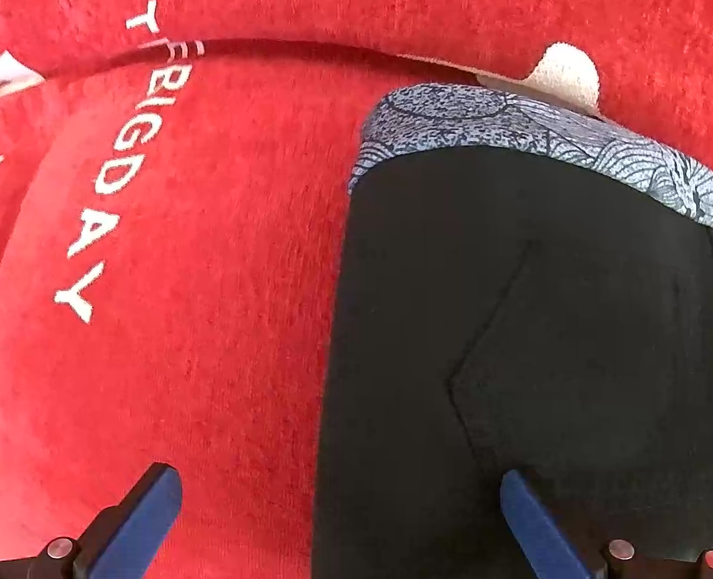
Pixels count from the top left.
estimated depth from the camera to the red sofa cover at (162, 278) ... 0.18 meters
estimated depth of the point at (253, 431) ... 0.15 meters
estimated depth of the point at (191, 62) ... 0.23 meters
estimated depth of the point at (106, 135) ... 0.22 meters
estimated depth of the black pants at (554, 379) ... 0.11 meters
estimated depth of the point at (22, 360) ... 0.17 meters
